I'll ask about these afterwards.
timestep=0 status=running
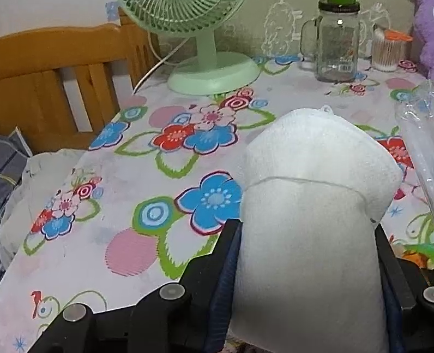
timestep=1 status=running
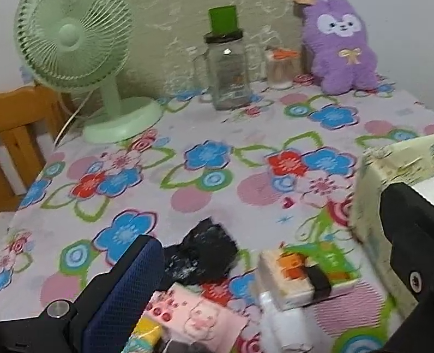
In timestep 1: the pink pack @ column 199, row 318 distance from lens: 268 mm
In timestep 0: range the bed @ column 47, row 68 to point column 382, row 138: 799 mm
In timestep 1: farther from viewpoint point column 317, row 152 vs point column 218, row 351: point column 317, row 152
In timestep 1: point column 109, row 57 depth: 500 mm
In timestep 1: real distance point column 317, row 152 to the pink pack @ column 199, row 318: 290 mm
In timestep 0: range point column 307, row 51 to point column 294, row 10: 91 mm
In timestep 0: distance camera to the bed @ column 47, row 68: 771 mm
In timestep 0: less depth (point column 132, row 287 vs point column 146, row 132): point column 132, row 287
